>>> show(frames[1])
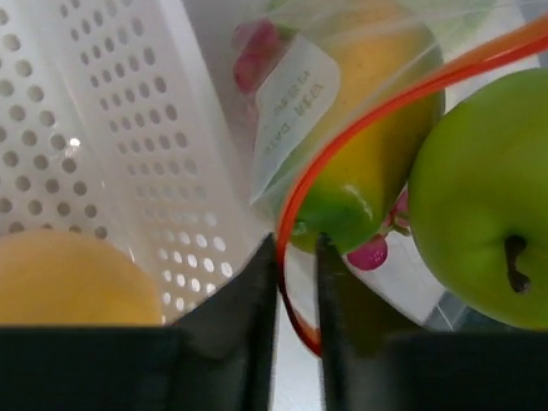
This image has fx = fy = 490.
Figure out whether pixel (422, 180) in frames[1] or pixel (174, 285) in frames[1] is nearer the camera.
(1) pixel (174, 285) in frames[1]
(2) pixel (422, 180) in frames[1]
2
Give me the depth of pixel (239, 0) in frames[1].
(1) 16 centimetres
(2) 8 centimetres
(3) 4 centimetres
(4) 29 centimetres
4
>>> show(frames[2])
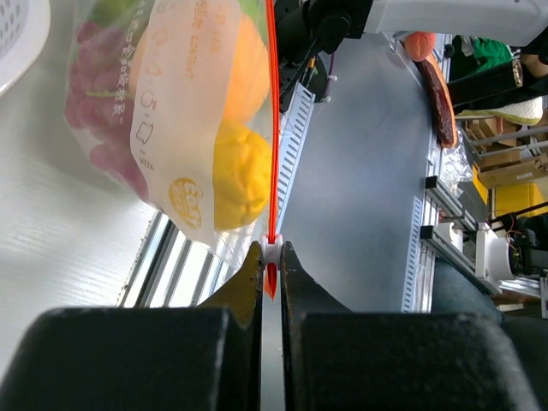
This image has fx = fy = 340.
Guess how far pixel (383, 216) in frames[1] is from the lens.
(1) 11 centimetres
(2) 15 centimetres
2
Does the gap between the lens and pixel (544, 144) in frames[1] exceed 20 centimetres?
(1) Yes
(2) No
2
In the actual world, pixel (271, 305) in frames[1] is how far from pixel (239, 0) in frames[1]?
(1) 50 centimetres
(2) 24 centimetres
2
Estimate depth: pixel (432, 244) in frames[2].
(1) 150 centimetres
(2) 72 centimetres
2
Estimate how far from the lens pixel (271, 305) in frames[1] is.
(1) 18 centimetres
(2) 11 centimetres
2
